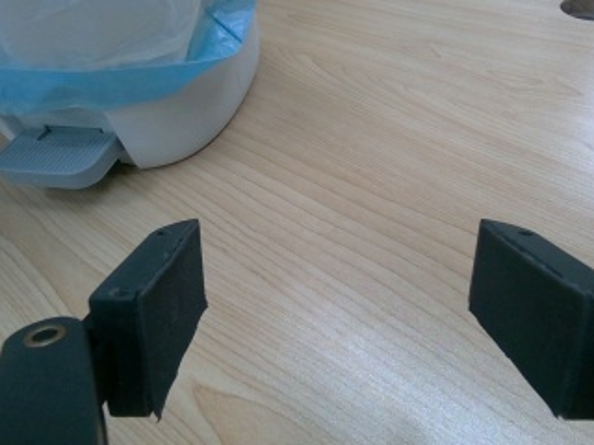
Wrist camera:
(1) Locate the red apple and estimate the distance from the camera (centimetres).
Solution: no red apple visible
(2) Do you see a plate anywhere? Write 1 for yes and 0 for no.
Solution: 0
